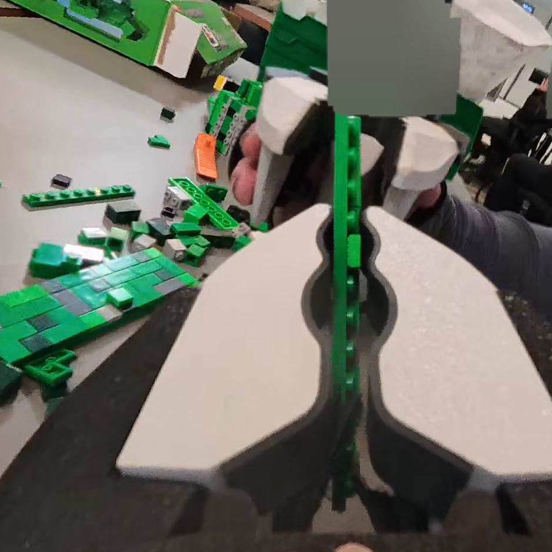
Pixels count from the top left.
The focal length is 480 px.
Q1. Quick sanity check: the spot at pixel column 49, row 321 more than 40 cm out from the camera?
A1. No.

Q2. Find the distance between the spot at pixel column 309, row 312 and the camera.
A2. Around 9.2 cm.

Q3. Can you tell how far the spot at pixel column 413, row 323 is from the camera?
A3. Around 8.5 cm.

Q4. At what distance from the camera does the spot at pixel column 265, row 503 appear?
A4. Around 7.5 cm.

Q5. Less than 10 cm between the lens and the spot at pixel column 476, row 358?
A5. Yes.

